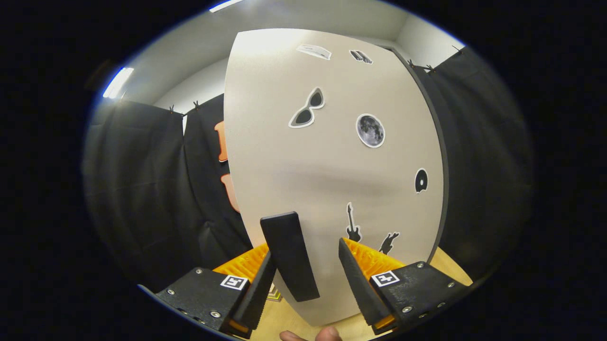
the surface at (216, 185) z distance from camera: 103 cm.
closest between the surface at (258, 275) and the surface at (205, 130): The surface at (258, 275).
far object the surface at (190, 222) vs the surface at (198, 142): The surface at (198, 142).
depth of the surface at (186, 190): 93 cm.
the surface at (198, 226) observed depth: 94 cm.
